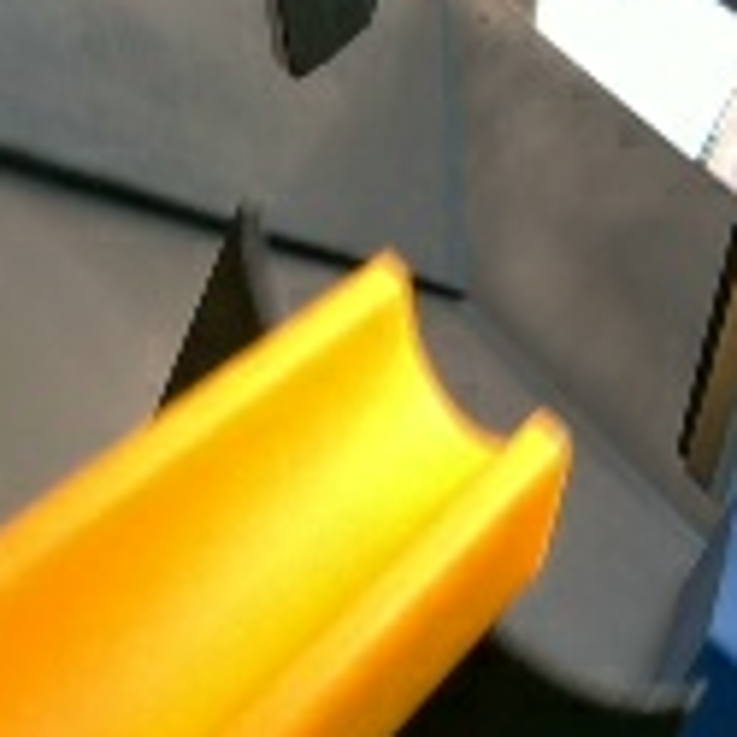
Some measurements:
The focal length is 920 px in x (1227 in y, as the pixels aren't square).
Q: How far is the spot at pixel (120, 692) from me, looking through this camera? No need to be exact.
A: Approx. 0.14 metres
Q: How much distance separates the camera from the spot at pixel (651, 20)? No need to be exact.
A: Approx. 2.14 metres
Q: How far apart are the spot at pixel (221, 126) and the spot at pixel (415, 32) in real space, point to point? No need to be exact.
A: Approx. 0.23 metres
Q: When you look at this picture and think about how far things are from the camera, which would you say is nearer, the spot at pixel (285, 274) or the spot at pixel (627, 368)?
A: The spot at pixel (285, 274)
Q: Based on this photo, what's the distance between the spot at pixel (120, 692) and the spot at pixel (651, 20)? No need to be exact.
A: Approx. 2.23 metres
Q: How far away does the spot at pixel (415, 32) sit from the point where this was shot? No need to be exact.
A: Approx. 0.63 metres
